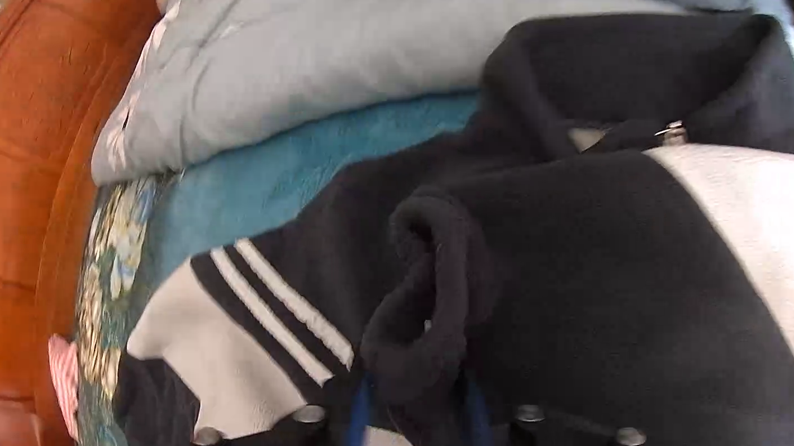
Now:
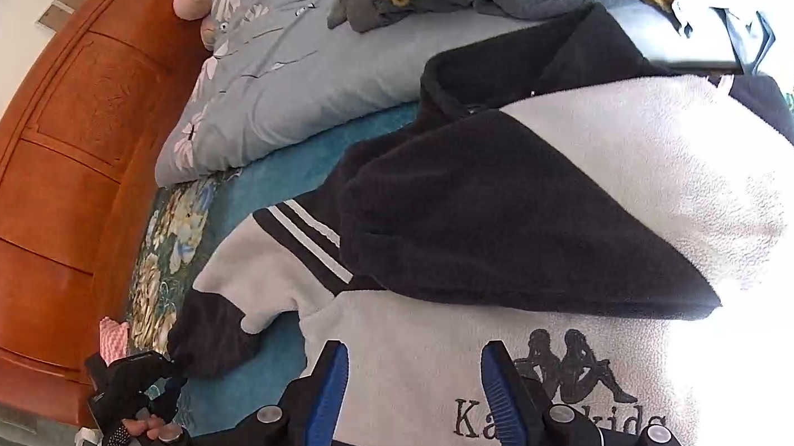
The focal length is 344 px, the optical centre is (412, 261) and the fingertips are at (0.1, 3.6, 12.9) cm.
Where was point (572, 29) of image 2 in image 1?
[748, 45]
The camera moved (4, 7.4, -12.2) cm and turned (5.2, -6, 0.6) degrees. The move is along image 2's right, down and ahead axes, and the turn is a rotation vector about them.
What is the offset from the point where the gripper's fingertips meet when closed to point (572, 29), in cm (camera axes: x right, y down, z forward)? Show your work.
In image 1: (748, 45)
Lens distortion: too large to triangulate
Depth: about 18.5 cm
Right of the camera: about 11.5 cm
Down from the camera: about -16.6 cm
From the fingertips = (right, down, depth) - fingertips = (11.5, -16.6, 18.5) - (0.1, 3.6, 12.9) = (11.4, -20.2, 5.6) cm
Between the fingers? no
